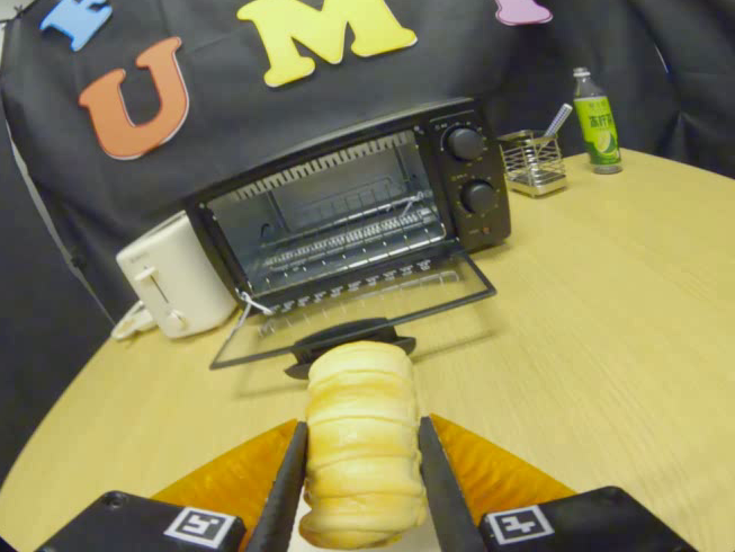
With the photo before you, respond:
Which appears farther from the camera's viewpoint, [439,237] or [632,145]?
[632,145]

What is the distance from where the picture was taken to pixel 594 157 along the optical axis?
1.635 feet

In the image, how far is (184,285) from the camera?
0.422 meters

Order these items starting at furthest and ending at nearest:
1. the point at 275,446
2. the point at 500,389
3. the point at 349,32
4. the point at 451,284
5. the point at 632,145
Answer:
1. the point at 632,145
2. the point at 349,32
3. the point at 451,284
4. the point at 500,389
5. the point at 275,446

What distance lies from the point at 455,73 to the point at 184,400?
0.800 metres

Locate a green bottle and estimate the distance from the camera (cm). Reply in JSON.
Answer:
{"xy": [595, 123], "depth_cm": 45.5}

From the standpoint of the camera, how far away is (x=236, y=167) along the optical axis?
71.0 cm

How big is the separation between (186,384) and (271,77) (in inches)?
26.80

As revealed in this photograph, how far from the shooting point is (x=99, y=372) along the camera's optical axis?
451 millimetres

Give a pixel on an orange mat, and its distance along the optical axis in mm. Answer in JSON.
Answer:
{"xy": [503, 471], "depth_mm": 96}

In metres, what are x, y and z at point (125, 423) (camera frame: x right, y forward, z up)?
(-0.271, 0.316, -0.186)

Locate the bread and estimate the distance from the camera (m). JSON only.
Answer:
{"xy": [361, 441], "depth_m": 0.122}

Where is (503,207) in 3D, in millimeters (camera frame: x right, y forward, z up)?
(145, 370, 84)

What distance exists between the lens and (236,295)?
40.8 cm

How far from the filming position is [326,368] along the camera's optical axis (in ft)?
0.528

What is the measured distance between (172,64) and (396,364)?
0.885 m

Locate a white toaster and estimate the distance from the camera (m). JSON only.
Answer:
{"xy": [177, 275], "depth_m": 0.415}

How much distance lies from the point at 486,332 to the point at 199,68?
823 millimetres

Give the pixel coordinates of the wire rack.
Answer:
(341, 229)

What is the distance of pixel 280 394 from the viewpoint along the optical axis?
1.000 feet

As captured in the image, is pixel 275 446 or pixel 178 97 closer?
pixel 275 446

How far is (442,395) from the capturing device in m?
0.249

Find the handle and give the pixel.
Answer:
(351, 338)
